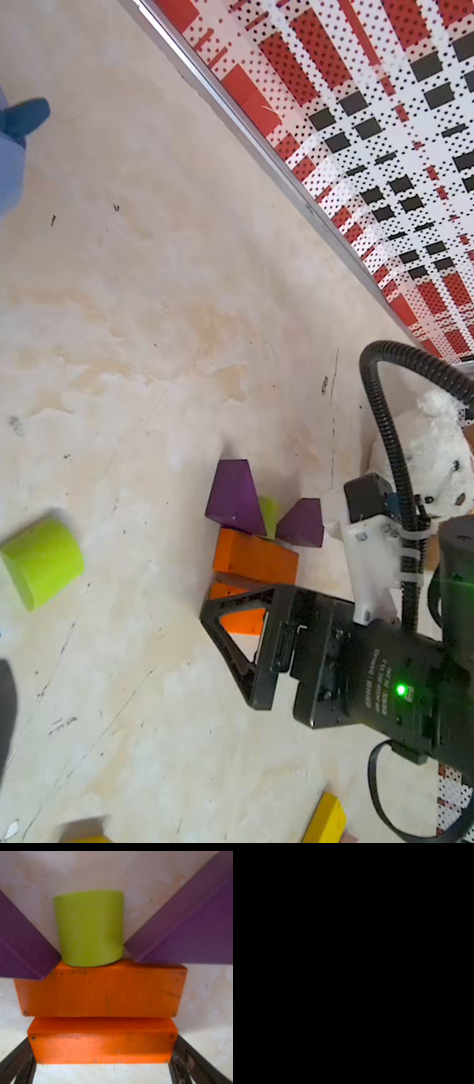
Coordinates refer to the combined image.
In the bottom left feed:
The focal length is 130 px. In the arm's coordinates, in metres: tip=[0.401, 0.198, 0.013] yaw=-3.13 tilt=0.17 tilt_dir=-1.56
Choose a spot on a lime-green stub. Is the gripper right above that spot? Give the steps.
Lime-green stub: pixel (89, 927)
Spot straight below the gripper: (98, 1040)
Offset right in the image ~ -0.005 m
Offset up in the image ~ 0.075 m
Image right, in the arm's axes = (cos(yaw), sin(yaw)) = (cos(-3.13), sin(-3.13)) = (-1.000, -0.012)
Image up, in the arm's axes = (-sin(yaw), cos(yaw)) = (0.012, -1.000)
Move = offset right * image right + offset up * image up = -0.005 * (-1.000, -0.012) + 0.075 * (0.012, -1.000) = (0.006, -0.075) m
New position = tip + move = (0.401, 0.198) + (0.006, -0.075) = (0.407, 0.123) m
Length of the move = sqrt(0.006**2 + (-0.075)**2) = 0.075 m
Lined up (within 0.02 m)? 0.075 >= 0.02, so no
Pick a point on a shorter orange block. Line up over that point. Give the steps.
Shorter orange block: pixel (102, 1044)
Spot straight below the gripper: (98, 1040)
Offset right in the image ~ 0.002 m
Offset up in the image ~ 0.011 m (measured in the arm's xy plane; from this camera angle, the point appears below the landing spot)
Image right, in the arm's axes = (cos(yaw), sin(yaw)) = (cos(-3.13), sin(-3.13)) = (-1.000, -0.012)
Image up, in the arm's axes = (-sin(yaw), cos(yaw)) = (0.012, -1.000)
Move = offset right * image right + offset up * image up = 0.002 * (-1.000, -0.012) + 0.011 * (0.012, -1.000) = (-0.002, -0.011) m
New position = tip + move = (0.401, 0.198) + (-0.002, -0.011) = (0.399, 0.187) m
Length of the move = sqrt((-0.002)**2 + (-0.011)**2) = 0.011 m
Already lined up (within 0.02 m)? 0.011 < 0.02, so yes
